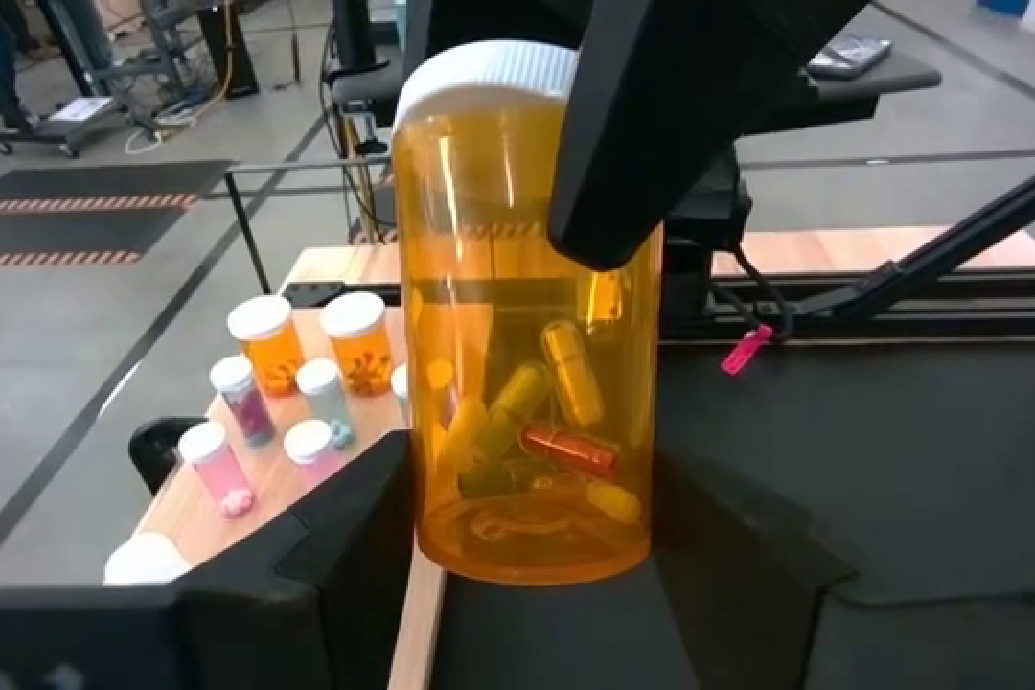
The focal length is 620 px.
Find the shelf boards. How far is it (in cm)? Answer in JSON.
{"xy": [372, 416], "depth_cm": 44.5}
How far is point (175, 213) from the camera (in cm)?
282.4
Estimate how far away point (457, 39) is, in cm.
11.5
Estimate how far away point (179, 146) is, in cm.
347.8
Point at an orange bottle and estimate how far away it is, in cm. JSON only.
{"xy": [529, 326], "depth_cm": 8.8}
